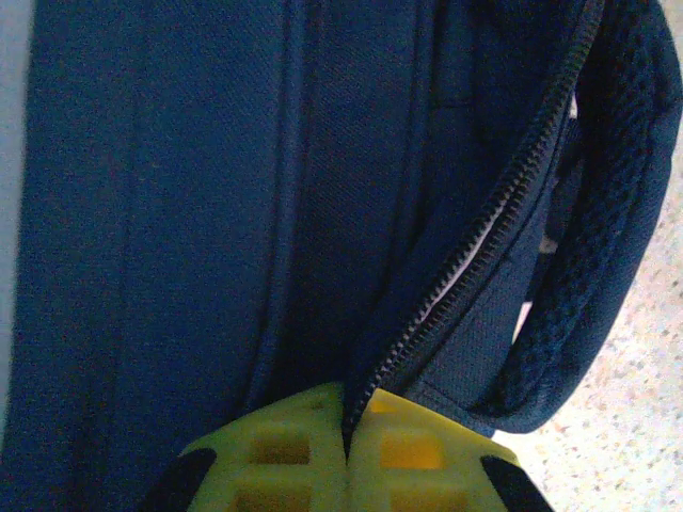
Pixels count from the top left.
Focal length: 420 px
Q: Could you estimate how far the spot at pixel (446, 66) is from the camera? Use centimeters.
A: Its depth is about 10.2 cm.
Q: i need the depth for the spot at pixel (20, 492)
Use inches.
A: Maybe 3.4 in.
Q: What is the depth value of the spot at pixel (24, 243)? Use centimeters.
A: Depth: 8.4 cm.
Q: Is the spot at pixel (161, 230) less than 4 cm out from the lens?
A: no
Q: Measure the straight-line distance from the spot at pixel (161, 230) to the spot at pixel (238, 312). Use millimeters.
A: Just about 24 mm.
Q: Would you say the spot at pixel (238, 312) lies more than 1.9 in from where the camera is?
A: yes
